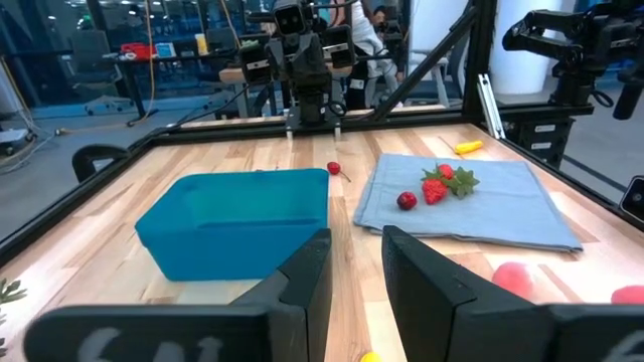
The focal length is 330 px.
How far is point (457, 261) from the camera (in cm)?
33.2
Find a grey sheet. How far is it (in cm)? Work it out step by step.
Pixel: (506, 215)
Edges: (364, 188), (555, 207)
Size in pixels = sqrt((555 - 364)^2 + (207 - 188)^2) = 192 px
Actual size: about 24.4 cm
Distance from the camera = focal length * actual size / size in pixels = 330 * 24.4 / 192 = 41.9 cm
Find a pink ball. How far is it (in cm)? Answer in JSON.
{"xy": [510, 277], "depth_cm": 28.4}
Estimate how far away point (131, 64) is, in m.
3.646
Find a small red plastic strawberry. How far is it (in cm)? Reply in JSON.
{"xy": [435, 190], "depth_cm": 43.7}
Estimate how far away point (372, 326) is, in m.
0.268
